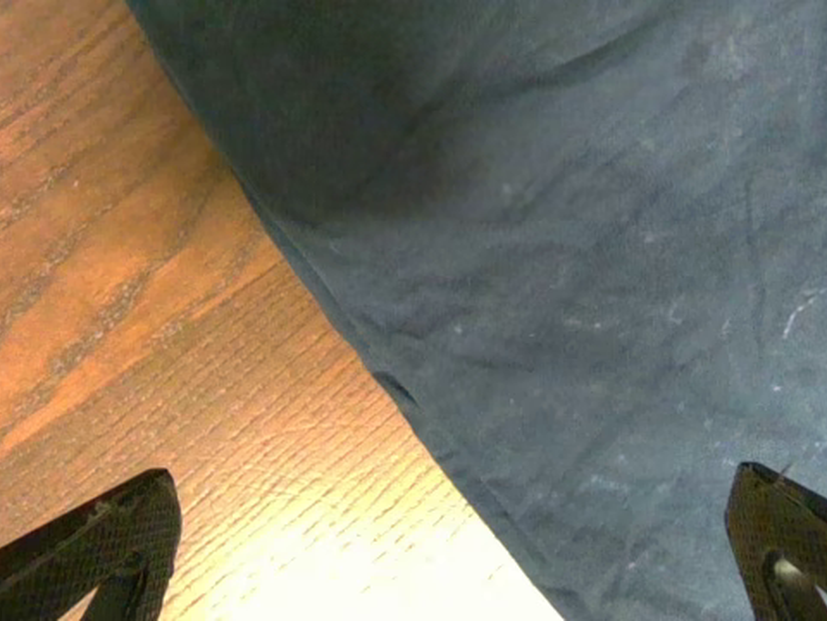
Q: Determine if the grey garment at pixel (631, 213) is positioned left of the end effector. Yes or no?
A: no
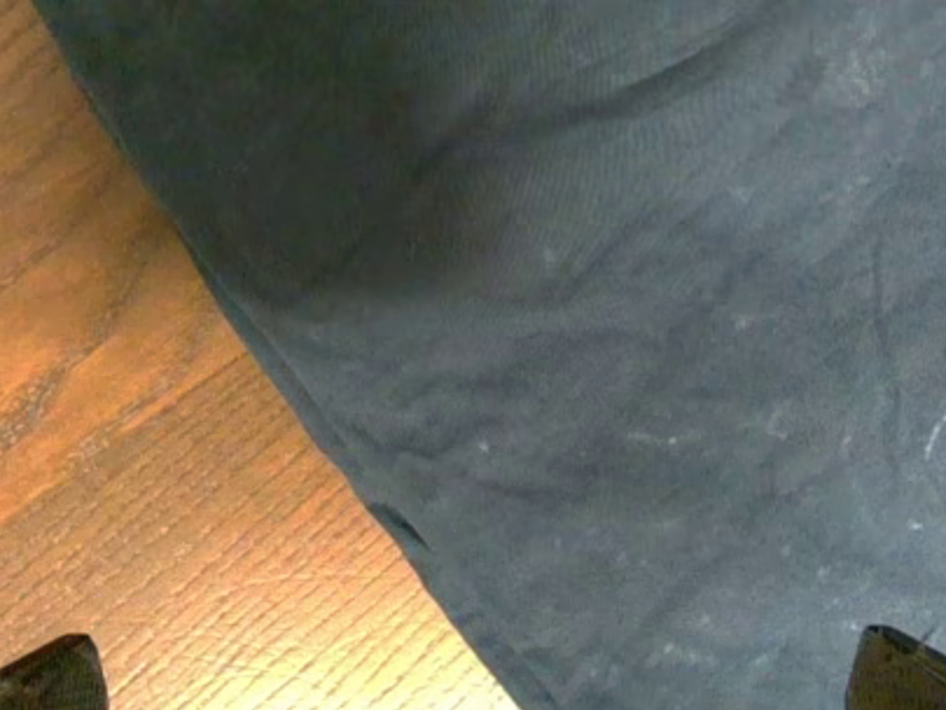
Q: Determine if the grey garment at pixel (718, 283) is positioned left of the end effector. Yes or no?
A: no
